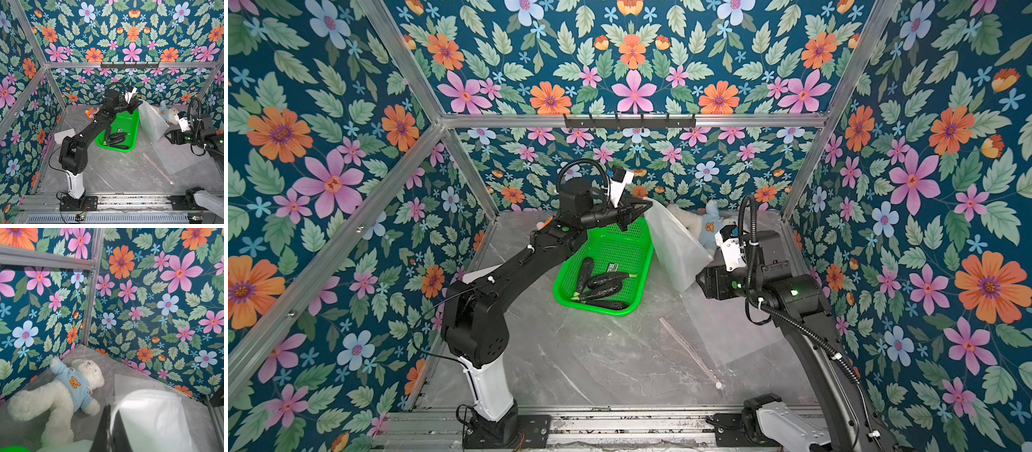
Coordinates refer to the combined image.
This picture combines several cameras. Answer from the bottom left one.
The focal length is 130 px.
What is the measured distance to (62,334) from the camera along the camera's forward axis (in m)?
0.573

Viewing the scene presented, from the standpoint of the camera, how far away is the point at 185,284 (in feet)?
1.637

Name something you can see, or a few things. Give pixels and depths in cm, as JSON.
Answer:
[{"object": "white teddy bear", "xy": [66, 393], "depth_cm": 38.4}]

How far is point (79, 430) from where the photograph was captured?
38.3cm

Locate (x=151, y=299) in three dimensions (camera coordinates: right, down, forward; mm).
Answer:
(178, -171, 567)

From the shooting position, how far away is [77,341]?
73.3 cm

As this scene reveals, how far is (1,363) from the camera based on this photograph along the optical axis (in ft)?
1.190

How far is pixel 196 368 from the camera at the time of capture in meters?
0.612

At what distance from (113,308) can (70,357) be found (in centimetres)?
31.7

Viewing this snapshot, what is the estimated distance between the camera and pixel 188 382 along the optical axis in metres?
0.656

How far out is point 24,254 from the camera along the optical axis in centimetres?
28.8

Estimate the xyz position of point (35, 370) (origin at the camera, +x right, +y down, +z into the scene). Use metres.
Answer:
(-0.301, 0.114, 0.496)

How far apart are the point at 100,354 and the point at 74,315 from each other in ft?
0.794

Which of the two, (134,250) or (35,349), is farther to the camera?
(134,250)

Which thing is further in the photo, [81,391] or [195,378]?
[195,378]

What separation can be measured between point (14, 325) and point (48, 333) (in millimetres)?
137

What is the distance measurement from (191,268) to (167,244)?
12.3 centimetres

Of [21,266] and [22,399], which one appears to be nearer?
[22,399]
